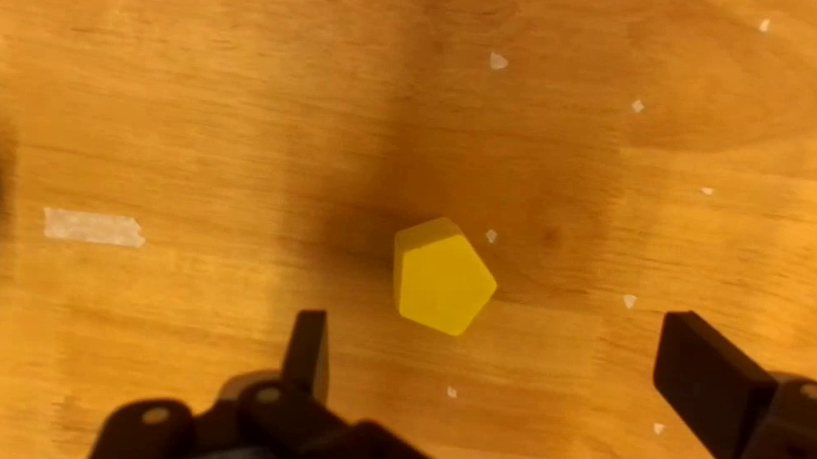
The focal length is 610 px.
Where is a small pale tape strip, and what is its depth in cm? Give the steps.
Location: (72, 225)
Edges: (45, 222), (140, 232)
Size in the image = √((140 - 45)² + (232 - 222)²) = 96 px
True size ≈ 4.0 cm
Distance from the camera = focal length × true size / size in the image = 610 × 4.0 / 96 = 25.4 cm
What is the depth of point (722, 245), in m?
0.282
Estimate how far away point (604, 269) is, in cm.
28.4
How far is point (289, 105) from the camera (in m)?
0.252
